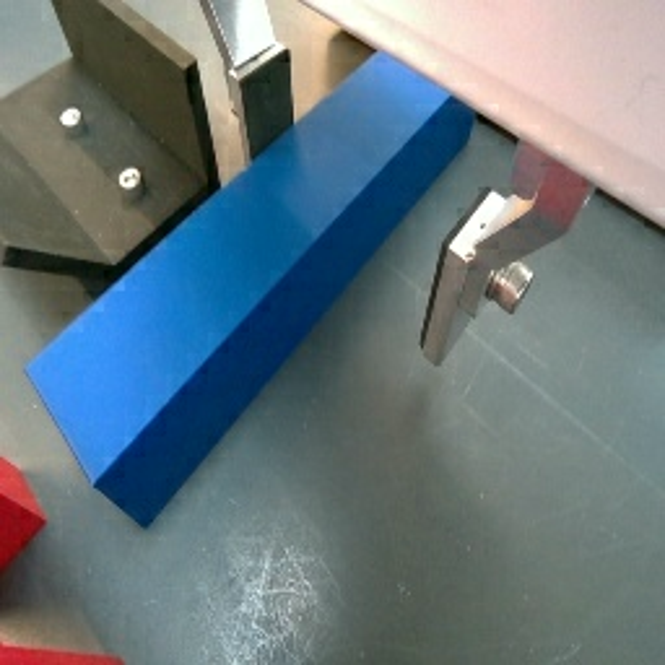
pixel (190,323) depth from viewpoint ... 11.9 cm
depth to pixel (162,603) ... 12.1 cm
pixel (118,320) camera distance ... 11.9 cm
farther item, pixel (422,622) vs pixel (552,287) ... pixel (552,287)
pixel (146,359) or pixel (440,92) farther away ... pixel (440,92)
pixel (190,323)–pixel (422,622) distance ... 9.5 cm
